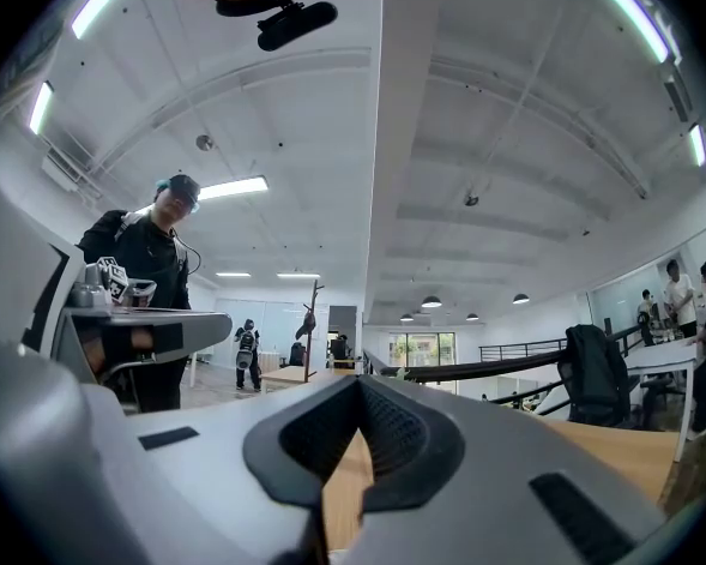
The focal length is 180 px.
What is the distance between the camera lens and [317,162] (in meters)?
2.340

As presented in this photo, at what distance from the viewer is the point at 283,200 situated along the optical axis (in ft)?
9.971

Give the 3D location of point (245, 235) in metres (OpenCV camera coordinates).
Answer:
(-2.594, -1.132, 3.947)

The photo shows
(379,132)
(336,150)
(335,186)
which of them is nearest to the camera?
(379,132)

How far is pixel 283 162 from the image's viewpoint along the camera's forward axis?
2.314 m

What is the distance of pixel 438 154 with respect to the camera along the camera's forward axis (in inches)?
79.80

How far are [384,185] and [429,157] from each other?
1693 mm

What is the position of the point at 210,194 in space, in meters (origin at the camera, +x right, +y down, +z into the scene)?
(-1.795, -1.108, 1.826)

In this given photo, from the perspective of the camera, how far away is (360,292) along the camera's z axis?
5.525 meters

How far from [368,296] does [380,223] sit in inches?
93.85

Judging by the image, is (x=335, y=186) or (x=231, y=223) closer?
(x=335, y=186)

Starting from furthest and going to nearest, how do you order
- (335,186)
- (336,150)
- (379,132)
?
(335,186) > (336,150) > (379,132)

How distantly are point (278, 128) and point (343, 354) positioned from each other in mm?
4182

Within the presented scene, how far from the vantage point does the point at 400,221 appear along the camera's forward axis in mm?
3363

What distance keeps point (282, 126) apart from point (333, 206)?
1593 millimetres

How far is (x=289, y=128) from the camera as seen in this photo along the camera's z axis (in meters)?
1.838

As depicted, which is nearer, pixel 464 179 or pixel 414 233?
pixel 464 179

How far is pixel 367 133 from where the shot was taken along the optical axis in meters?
1.897

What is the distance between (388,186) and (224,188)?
194.4 centimetres

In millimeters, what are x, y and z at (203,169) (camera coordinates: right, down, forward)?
(-2397, -1811, 2156)

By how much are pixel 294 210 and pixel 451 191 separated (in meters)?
2.830

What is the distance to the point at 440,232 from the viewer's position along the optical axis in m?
3.547

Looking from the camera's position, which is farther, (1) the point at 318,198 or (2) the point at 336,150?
(1) the point at 318,198
